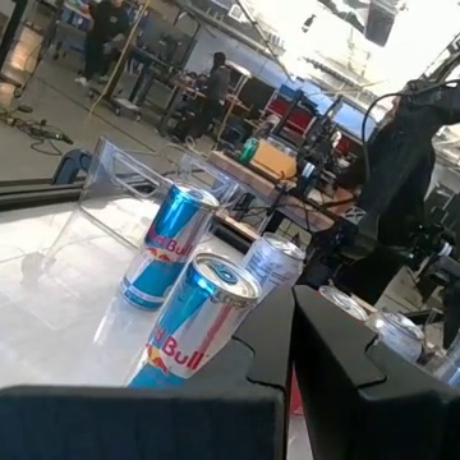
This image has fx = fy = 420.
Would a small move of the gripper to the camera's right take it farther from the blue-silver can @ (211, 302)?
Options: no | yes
yes
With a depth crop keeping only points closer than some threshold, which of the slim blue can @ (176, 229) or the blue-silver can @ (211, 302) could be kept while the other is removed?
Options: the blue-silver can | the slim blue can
the blue-silver can
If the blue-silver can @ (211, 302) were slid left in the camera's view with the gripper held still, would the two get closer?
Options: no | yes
no
